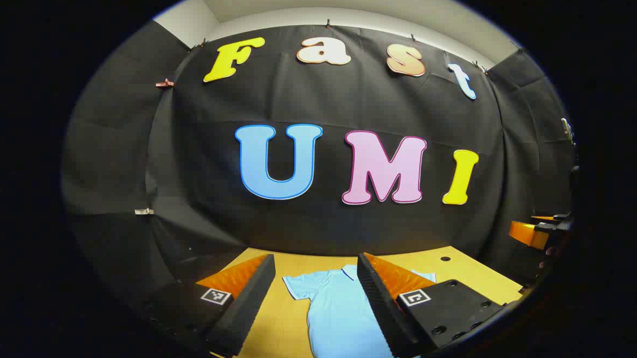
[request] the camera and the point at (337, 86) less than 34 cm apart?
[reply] Nope
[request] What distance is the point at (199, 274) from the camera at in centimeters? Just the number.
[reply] 58
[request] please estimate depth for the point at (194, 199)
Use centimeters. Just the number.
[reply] 65
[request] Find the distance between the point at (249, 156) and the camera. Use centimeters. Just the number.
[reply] 63
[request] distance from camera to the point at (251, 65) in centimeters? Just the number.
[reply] 60
